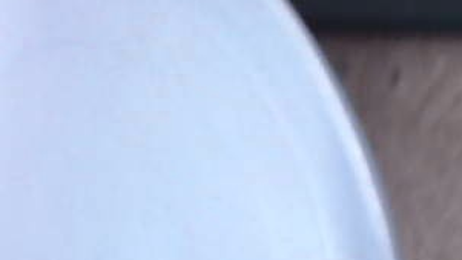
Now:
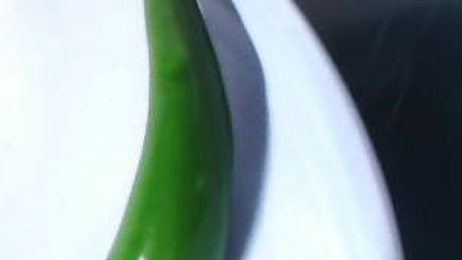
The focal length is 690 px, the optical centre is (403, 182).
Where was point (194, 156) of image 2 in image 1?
out of view
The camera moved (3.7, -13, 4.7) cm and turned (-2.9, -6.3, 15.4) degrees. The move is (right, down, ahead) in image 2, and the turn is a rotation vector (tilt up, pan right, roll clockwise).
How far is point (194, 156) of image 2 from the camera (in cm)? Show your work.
Match in image 1: out of view, so can't triangulate
Depth ≈ 14.3 cm
